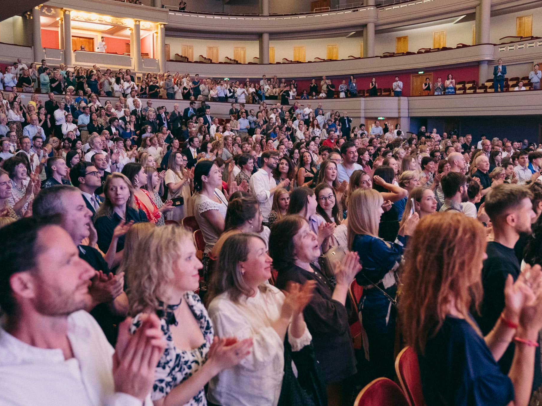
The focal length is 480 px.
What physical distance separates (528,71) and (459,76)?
263cm

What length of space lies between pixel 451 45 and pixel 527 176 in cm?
1843

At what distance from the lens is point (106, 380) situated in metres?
1.39

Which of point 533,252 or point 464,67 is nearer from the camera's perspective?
point 533,252

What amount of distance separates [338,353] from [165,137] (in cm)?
943

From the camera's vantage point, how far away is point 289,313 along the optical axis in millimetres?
1966

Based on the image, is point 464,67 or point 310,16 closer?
point 464,67

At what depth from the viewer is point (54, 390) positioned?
3.97 feet

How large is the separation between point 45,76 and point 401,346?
1423 centimetres

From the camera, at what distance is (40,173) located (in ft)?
23.4

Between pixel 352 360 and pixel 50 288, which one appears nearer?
pixel 50 288

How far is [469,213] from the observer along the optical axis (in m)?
4.45

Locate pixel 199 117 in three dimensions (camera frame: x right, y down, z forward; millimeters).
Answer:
(-2032, -2435, 13674)

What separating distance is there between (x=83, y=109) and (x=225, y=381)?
1089 centimetres

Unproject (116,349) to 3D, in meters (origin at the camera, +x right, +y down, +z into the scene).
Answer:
(-0.45, 0.43, 1.40)

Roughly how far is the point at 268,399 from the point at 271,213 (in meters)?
2.43

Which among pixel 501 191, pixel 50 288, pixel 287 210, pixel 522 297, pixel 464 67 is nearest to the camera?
pixel 50 288

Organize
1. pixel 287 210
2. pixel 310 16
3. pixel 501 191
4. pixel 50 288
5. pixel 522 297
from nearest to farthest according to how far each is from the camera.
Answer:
pixel 50 288
pixel 522 297
pixel 501 191
pixel 287 210
pixel 310 16

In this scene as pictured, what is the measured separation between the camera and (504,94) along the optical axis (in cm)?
1791

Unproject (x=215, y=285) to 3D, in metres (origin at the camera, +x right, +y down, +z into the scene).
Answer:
(-0.25, 0.38, 2.20)

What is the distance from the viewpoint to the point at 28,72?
45.8 ft

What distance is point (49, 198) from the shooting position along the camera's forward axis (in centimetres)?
247

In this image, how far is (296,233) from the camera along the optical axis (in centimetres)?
257
